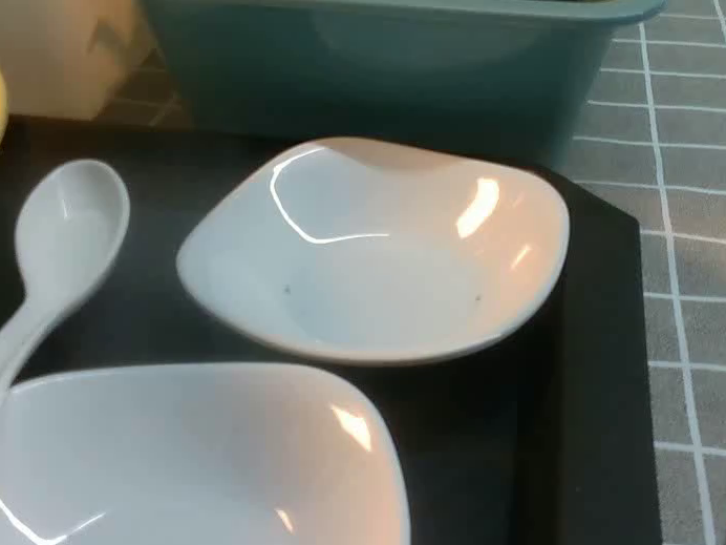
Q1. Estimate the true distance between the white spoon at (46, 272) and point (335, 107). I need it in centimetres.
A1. 14.7

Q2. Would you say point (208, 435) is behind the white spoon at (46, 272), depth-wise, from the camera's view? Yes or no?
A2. no

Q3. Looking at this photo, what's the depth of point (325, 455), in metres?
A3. 0.281

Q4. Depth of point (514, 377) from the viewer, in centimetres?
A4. 33.5

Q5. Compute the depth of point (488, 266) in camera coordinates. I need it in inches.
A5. 14.6

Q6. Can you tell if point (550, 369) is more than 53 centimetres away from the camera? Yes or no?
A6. no

